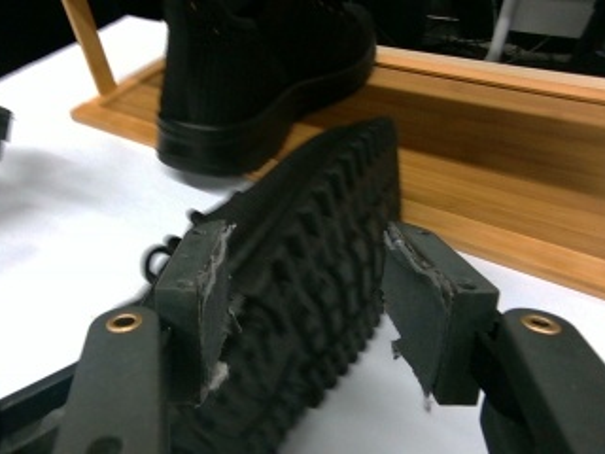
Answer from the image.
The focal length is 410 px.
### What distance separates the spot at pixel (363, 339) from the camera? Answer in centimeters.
Roughly 19.7 cm

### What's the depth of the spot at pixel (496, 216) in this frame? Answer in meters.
Roughly 0.267 m

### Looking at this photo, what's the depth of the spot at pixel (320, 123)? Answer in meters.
Roughly 0.351 m

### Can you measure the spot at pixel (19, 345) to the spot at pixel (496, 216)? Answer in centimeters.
Roughly 29.0 cm

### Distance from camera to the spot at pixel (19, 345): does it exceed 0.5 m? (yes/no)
No

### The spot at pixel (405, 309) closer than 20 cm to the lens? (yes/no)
Yes

